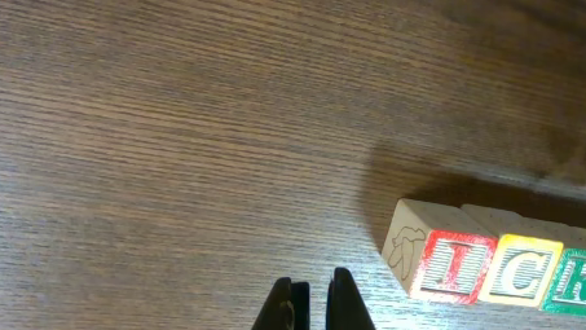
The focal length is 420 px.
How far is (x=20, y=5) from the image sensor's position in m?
0.138

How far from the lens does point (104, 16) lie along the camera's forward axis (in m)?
0.142

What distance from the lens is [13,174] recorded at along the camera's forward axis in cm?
15.3

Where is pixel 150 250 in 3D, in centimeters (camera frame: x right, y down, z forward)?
(-5.7, 3.4, 17.0)

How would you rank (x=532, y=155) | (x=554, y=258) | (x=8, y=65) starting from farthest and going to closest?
(x=532, y=155)
(x=554, y=258)
(x=8, y=65)

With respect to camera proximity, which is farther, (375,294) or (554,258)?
(375,294)

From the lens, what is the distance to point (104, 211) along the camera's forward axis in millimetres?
162

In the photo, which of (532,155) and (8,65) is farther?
(532,155)

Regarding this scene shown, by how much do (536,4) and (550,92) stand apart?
0.125 ft

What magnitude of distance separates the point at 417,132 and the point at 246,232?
82 mm

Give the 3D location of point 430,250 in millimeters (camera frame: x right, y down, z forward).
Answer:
(51, 31, 155)

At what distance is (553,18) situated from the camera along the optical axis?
168 mm

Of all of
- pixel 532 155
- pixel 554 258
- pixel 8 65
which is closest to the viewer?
pixel 8 65

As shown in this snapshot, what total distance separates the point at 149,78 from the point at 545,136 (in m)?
0.168

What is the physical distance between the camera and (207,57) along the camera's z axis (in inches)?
5.97

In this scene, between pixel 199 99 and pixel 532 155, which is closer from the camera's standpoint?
pixel 199 99

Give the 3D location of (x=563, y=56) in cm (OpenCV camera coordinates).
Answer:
(11.5, -4.6, 17.4)

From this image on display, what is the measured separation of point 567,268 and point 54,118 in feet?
0.665

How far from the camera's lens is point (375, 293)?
0.635ft

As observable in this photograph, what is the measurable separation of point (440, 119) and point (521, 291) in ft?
0.250

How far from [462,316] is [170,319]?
13.8cm

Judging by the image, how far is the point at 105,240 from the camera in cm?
16.6

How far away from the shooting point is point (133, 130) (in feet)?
0.509
